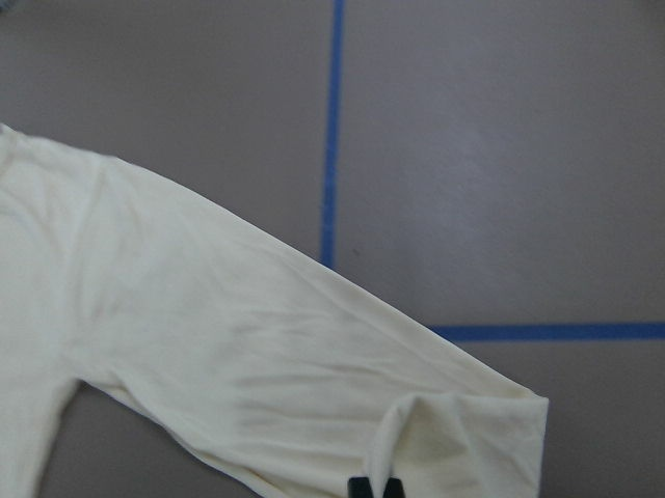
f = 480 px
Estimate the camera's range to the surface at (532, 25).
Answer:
The surface at (532, 25) lies at roughly 39.3 cm from the camera.
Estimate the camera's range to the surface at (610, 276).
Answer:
The surface at (610, 276) lies at roughly 29.0 cm from the camera.
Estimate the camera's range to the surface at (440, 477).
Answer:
The surface at (440, 477) lies at roughly 24.5 cm from the camera.
